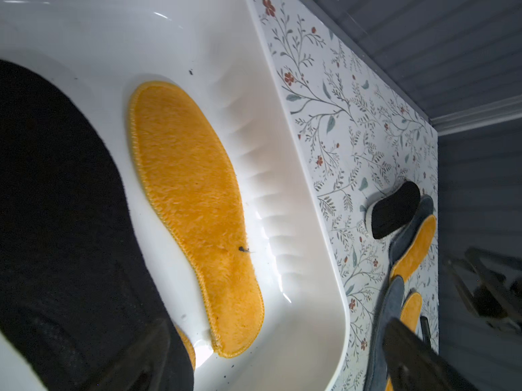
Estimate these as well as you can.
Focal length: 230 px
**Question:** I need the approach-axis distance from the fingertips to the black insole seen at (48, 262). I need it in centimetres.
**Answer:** 3.2 cm

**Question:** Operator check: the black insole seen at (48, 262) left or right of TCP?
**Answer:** left

